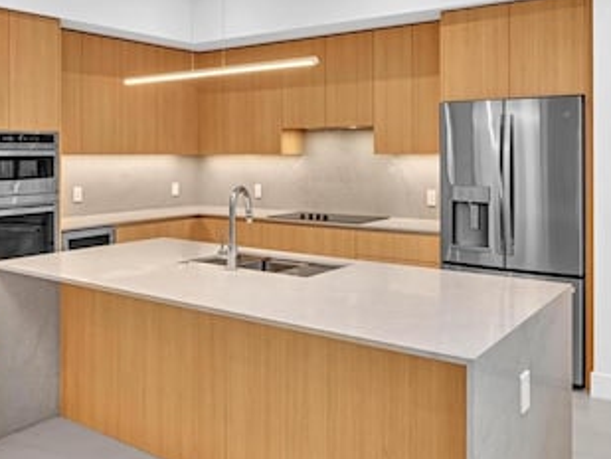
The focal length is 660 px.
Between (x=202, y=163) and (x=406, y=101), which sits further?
(x=202, y=163)

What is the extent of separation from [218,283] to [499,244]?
7.40ft

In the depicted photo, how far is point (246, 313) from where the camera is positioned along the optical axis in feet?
7.38

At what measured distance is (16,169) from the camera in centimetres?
442

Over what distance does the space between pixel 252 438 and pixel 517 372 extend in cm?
118

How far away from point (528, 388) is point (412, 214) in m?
3.28

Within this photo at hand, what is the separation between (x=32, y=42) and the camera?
441 centimetres

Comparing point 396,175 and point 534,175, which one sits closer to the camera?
point 534,175

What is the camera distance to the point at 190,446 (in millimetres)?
3049

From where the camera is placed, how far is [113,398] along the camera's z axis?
3363mm

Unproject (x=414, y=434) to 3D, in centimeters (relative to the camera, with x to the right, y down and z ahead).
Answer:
(37, 70, 237)

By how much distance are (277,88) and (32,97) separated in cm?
205

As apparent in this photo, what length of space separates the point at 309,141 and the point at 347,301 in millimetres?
3681

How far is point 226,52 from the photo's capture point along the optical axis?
6.03m

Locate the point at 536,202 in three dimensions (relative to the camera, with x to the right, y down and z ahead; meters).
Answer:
(1.43, -0.18, 4.12)

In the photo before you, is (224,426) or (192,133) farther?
(192,133)

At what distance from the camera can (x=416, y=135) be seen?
4957 millimetres

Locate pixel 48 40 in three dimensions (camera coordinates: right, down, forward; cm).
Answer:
(-182, -134, 451)

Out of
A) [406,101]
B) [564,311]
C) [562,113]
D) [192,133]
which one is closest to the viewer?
[564,311]

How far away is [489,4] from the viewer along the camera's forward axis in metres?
4.22

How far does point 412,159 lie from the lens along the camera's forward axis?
5.42 metres

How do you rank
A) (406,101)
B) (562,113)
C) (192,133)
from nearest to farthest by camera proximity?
(562,113)
(406,101)
(192,133)

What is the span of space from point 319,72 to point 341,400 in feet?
11.3
